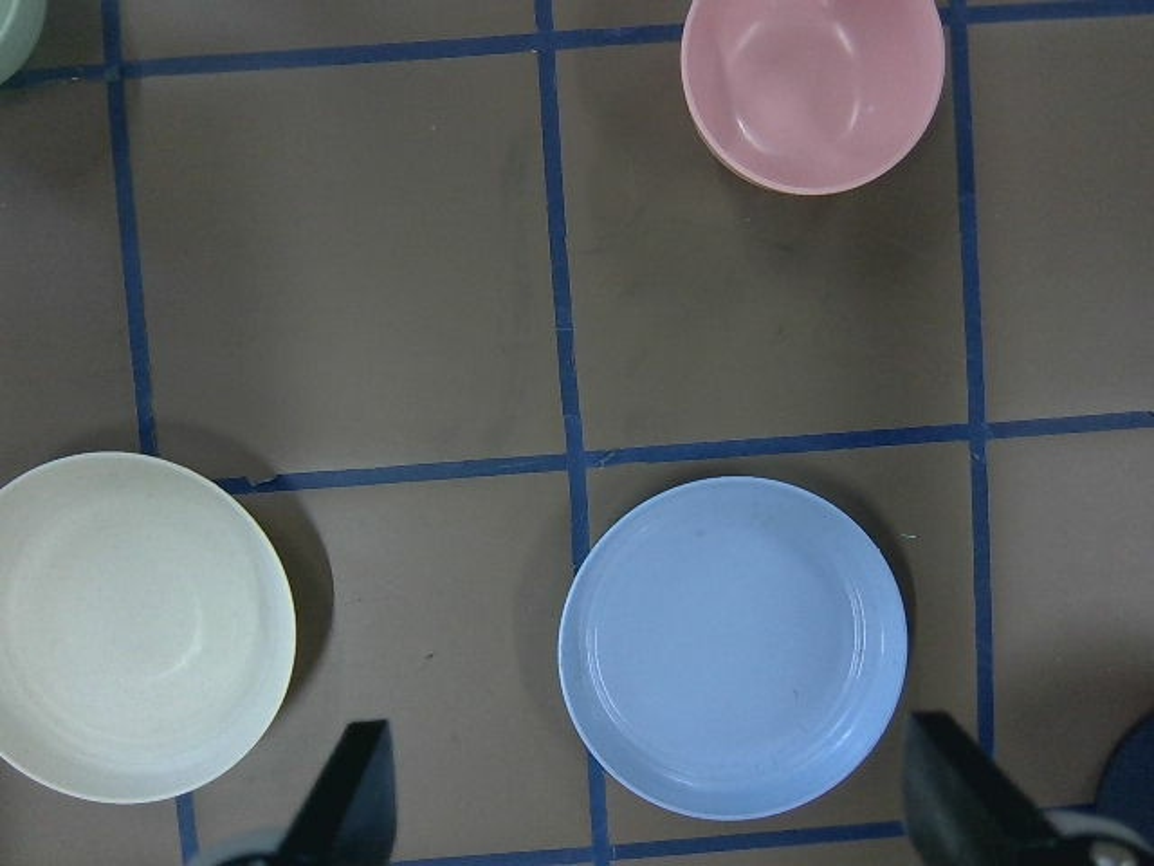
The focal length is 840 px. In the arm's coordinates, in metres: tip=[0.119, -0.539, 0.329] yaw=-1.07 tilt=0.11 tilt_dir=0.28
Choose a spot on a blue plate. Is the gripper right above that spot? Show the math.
Blue plate: at (734, 644)
Going straight down, the gripper lands at: (590, 529)
Gap right in the image ≈ 0.085 m
Gap up in the image ≈ -0.070 m
Image right, in the arm's axes = (cos(yaw), sin(yaw)) = (cos(-1.07), sin(-1.07)) = (0.480, -0.877)
Image up, in the arm's axes = (-sin(yaw), cos(yaw)) = (0.877, 0.480)
Move = gap right · image right + gap up · image up = 0.085 · (0.480, -0.877) + (-0.070) · (0.877, 0.480) = (-0.021, -0.108) m
Target = tip + move = (0.119, -0.539) + (-0.021, -0.108) = (0.098, -0.647) m
Length of the move = √((-0.021)² + (-0.108)²) = 0.110 m
Lined up (within 0.02 m)? 0.110 ≥ 0.02, so no
